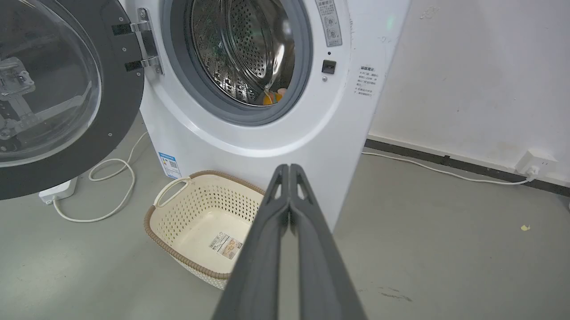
**Question:** checking depth order, point (519, 285) or the door at (67, 98) nearer the camera? Reply in plain English.
**Answer:** The door at (67, 98), I think.

**Question:** Now determine: point (361, 36) or point (236, 103), which is farther from the camera? Reply in plain English.
**Answer:** It's point (236, 103).

**Question:** In terms of depth, which comes first from the camera: point (256, 122) or point (466, 70)? Reply in plain English.
**Answer:** Point (256, 122), I think.

**Question:** Which is at less depth: point (484, 275) or point (470, 128)? Reply in plain English.
**Answer:** That would be point (484, 275).

**Question:** Any idea how far the door at (67, 98) is from point (466, 70)? A rough figure will do. Reply in plain English.
**Answer:** 110 cm or so.

**Question:** Q: distance between point (256, 122) and point (484, 275)? A rough figure will do. Reply in plain English.
**Answer:** Just about 76 cm.

